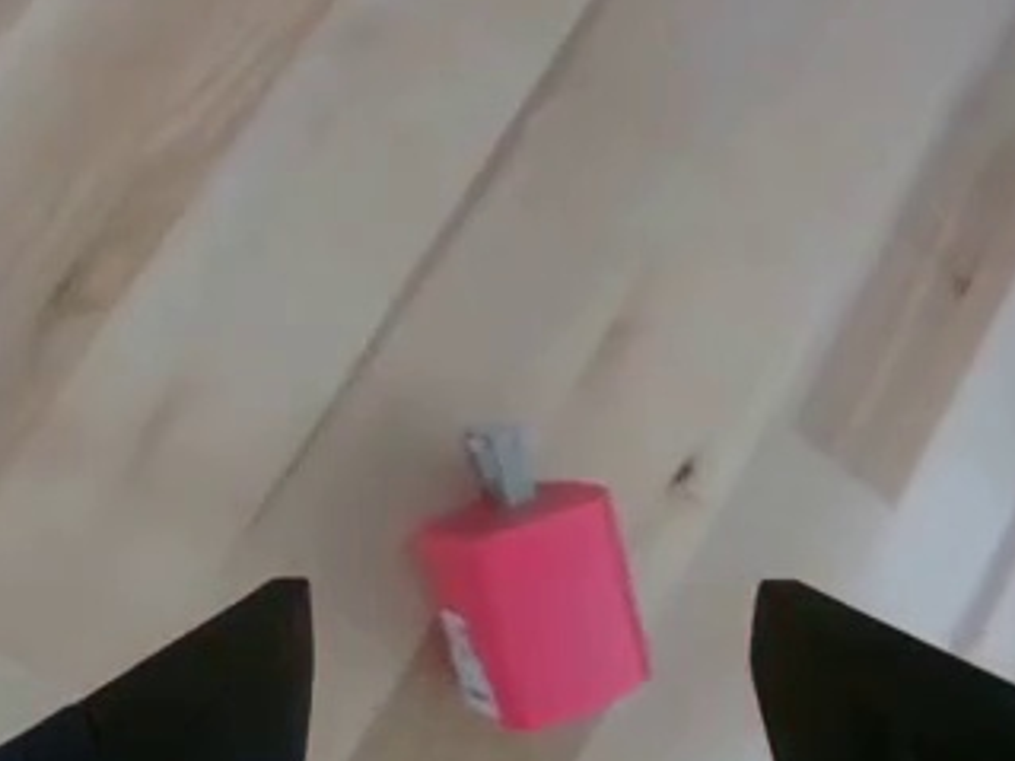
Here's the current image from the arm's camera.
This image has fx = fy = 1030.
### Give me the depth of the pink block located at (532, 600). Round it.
around 0.19 m

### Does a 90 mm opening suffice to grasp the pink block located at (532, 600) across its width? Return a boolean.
true

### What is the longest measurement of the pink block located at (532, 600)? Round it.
around 0.06 m

